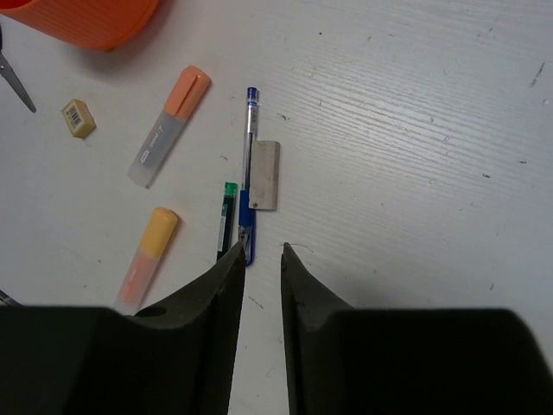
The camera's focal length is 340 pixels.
Width-wise, the white eraser comes in at 2.2 centimetres.
The range from the camera to the green pen at (231,188) is 28.6 centimetres.
The photo places the blue pen at (246,215) at a depth of 28.0 centimetres.
A ruler laid along the white eraser would read about 5.4 centimetres.
